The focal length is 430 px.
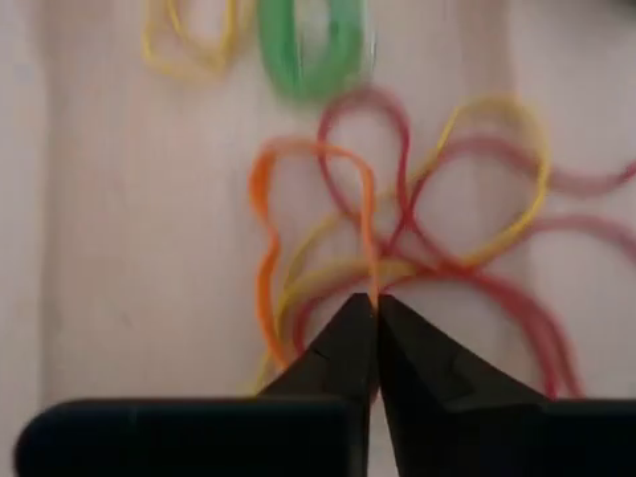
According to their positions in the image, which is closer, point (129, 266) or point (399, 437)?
point (399, 437)

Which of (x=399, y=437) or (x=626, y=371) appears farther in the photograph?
(x=626, y=371)

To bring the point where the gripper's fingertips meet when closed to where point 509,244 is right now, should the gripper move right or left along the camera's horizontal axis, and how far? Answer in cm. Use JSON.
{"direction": "right", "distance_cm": 4.0}

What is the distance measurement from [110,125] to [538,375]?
142mm

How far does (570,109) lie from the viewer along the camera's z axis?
12.3 centimetres

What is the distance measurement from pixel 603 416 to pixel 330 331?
5.3cm

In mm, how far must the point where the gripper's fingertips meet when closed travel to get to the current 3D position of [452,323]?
25

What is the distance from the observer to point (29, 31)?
0.436ft

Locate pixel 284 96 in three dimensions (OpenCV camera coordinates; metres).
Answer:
(-0.010, -0.041, 0.125)

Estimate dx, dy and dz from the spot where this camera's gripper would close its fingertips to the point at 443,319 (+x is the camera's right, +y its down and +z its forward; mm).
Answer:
(20, 3, 9)

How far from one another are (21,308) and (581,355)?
0.16 metres

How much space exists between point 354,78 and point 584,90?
2.69 inches

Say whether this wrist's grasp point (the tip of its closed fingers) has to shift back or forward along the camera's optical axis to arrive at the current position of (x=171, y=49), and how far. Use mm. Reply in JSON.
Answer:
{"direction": "forward", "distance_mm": 21}

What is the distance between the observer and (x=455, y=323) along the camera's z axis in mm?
118

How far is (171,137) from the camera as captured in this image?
127mm

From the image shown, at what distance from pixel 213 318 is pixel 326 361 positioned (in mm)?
59

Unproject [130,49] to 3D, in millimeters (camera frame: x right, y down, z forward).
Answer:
(-56, -57, 131)

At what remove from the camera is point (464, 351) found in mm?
72

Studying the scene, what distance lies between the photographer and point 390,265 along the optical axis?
4.70 inches

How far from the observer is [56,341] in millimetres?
122

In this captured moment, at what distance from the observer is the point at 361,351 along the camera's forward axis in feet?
0.24

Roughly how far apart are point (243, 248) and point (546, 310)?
0.285ft

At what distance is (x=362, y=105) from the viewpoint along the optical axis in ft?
0.41

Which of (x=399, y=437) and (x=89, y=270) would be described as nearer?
(x=399, y=437)

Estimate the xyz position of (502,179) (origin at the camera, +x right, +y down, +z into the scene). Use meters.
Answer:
(0.053, -0.017, 0.121)
